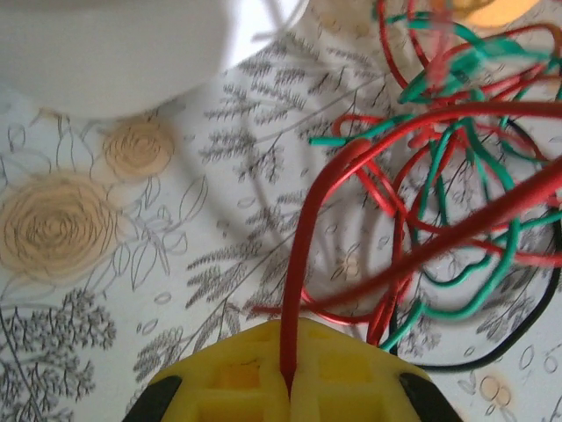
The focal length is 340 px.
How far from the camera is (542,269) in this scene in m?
0.157

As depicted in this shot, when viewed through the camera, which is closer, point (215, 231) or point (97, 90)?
point (97, 90)

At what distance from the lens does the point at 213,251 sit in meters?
0.130

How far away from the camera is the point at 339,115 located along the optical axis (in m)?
0.163

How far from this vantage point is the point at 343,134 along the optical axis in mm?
159

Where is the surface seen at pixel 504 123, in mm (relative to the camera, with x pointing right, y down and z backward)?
(118, -47, -181)

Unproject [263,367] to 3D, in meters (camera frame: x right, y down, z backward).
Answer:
(-0.004, 0.031, -0.068)

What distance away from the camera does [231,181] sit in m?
0.141

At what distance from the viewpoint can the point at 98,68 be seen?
10.0 centimetres

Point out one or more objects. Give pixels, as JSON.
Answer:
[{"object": "red cable", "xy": [299, 264]}]

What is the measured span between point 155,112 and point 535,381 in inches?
7.56

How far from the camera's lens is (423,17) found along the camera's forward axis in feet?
0.622

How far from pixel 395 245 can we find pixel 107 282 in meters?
0.112

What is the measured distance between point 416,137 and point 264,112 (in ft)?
0.241

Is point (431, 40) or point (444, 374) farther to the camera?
point (431, 40)

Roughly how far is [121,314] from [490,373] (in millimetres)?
143

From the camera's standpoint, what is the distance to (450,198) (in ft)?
0.524
